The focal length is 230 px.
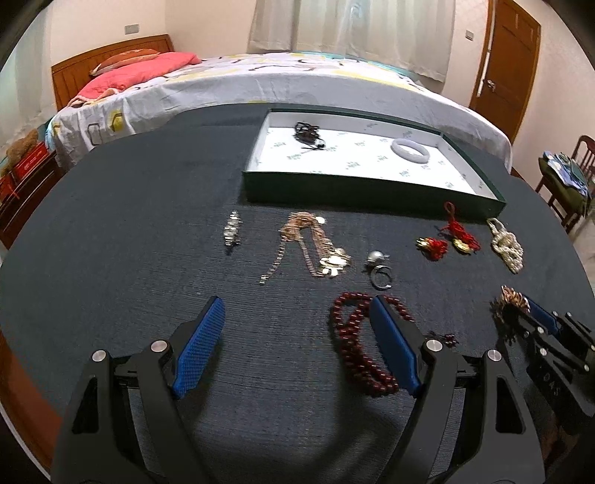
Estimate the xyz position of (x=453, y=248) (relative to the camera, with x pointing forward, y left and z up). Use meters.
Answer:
(0.192, -0.157, -0.008)

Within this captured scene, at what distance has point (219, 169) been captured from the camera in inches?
10.06

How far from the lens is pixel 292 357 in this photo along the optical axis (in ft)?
0.42

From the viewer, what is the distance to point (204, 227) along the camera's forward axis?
0.633 feet

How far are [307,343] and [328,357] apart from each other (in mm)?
16

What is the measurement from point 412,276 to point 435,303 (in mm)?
30

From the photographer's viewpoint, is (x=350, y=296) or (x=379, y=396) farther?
(x=350, y=296)

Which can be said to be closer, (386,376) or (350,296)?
(386,376)

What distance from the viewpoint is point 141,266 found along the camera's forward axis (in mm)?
162

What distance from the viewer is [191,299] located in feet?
0.48

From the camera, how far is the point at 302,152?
288 millimetres

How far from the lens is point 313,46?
4.309ft

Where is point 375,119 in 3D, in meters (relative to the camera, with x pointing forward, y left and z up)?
(0.335, -0.132, 0.204)

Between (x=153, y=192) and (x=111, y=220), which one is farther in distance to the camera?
(x=153, y=192)

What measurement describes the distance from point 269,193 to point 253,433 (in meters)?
0.19

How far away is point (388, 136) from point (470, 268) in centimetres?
27.5

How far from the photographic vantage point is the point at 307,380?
11.7 centimetres

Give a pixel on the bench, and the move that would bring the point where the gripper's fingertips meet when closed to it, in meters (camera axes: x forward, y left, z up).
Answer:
(112, 242), offset (0.044, 0.187, 0.032)
